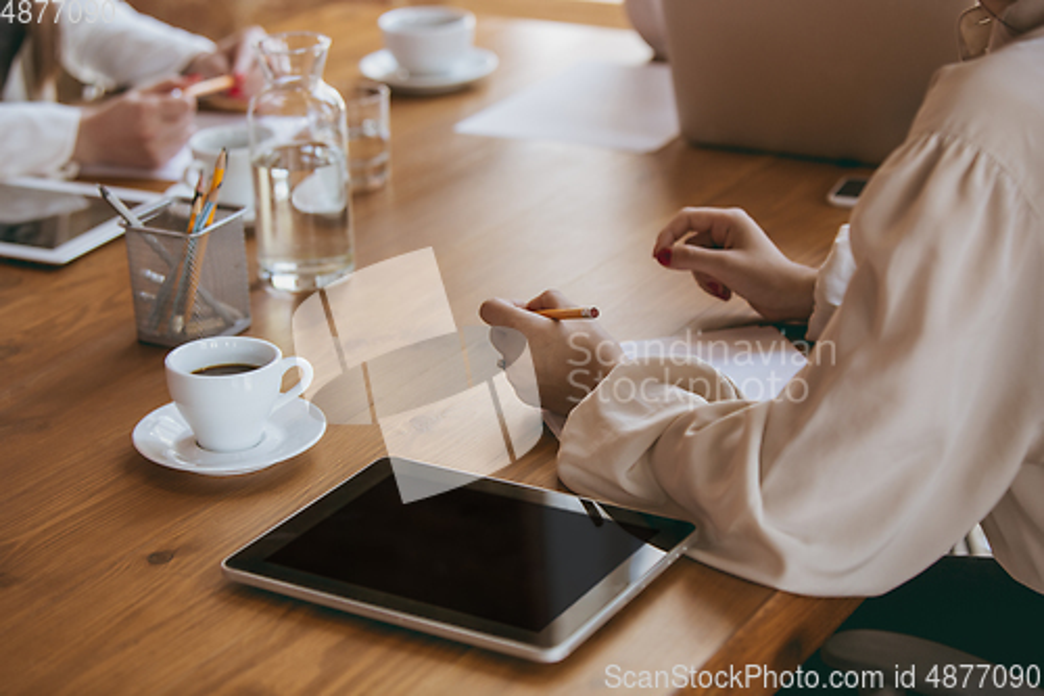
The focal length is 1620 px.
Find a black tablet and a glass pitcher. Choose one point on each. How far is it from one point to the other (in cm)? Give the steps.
Black tablet: at (464, 559), depth: about 98.0 cm
Glass pitcher: at (299, 168), depth: about 136.1 cm
Offset in the image plane: about 31.7 cm
Depth offset = 136.1 - 98.0 = 38.1 cm
Straight-line distance = sqrt(offset in the image plane^2 + depth offset^2) = sqrt(31.7^2 + 38.1^2) = 49.6 cm
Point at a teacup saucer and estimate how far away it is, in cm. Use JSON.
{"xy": [199, 460], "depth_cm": 108.2}
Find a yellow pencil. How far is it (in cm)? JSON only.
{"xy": [205, 237], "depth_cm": 122.2}
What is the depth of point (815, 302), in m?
1.300
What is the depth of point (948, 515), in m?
0.975
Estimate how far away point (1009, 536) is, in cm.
107.5
